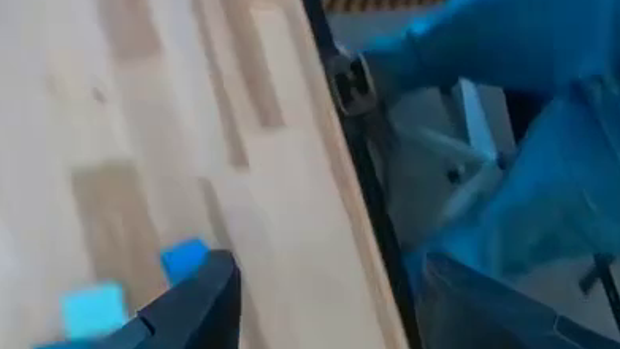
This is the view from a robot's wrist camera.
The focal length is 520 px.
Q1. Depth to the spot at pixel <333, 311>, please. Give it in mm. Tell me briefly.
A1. From the lens, the spot at pixel <333, 311> is about 415 mm away.

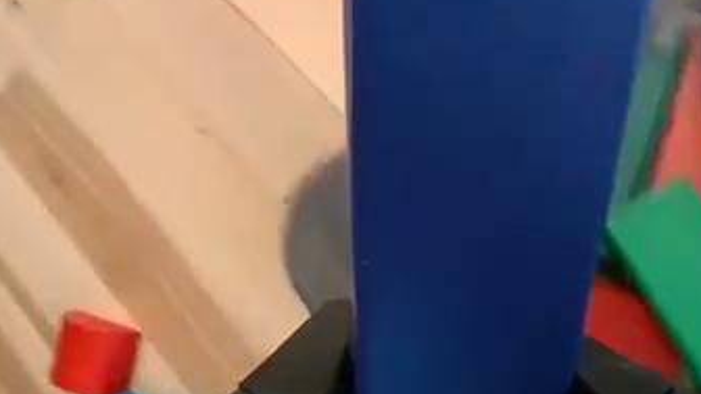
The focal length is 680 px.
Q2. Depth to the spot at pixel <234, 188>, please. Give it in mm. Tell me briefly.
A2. From the lens, the spot at pixel <234, 188> is about 295 mm away.

